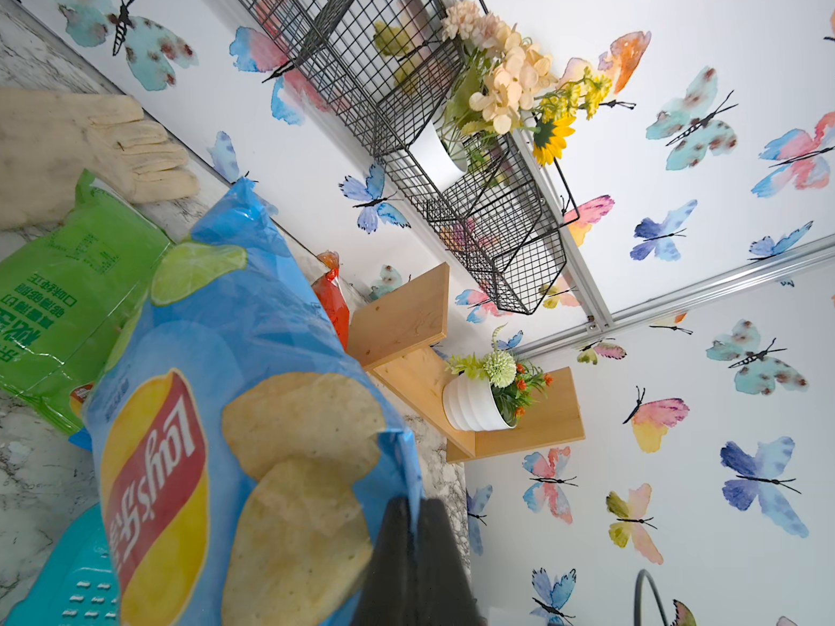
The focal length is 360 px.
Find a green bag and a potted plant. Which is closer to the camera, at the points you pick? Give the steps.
Green bag: at (34, 322), depth ≈ 27.7 cm
Potted plant: at (489, 393), depth ≈ 65.3 cm
Comparison: 27.7 < 65.3
Closer: green bag
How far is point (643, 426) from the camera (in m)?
0.742
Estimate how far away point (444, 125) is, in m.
0.378
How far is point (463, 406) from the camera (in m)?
0.691
